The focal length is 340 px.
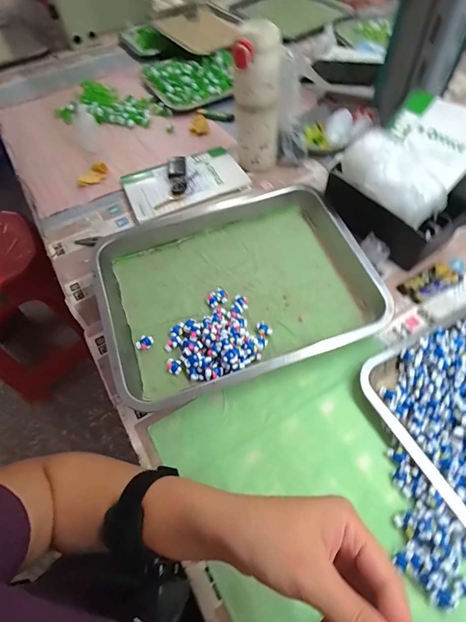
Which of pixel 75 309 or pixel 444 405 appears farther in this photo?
pixel 75 309

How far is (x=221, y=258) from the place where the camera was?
51.4 cm

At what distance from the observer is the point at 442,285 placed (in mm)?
470

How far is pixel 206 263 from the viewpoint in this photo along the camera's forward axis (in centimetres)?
50.9

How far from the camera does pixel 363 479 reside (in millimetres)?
355

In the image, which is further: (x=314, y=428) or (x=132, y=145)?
(x=132, y=145)

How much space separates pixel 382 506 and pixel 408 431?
3.18 inches

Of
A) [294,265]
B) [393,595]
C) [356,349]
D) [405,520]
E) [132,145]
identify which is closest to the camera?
[393,595]

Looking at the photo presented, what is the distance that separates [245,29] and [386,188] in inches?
11.12

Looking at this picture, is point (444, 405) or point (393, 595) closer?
point (393, 595)

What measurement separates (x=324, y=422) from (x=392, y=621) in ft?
0.671

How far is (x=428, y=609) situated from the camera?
0.973 feet

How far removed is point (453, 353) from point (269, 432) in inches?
9.12

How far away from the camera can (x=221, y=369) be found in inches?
16.32

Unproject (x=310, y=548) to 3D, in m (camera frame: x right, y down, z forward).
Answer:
(0.046, 0.141, 0.203)

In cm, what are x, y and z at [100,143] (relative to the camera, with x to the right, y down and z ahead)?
(-29.6, -37.3, 76.0)

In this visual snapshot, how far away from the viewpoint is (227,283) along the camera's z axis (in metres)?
0.491

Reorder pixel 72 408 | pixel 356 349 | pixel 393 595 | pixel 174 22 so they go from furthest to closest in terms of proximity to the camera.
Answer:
pixel 72 408 > pixel 174 22 > pixel 356 349 > pixel 393 595

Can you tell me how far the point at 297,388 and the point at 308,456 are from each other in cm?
7.6

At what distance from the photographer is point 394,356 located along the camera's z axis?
413 millimetres

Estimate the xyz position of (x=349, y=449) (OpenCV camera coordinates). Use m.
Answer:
(0.127, 0.150, 0.371)

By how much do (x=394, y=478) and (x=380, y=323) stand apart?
0.170m

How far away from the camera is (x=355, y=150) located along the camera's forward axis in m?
0.462
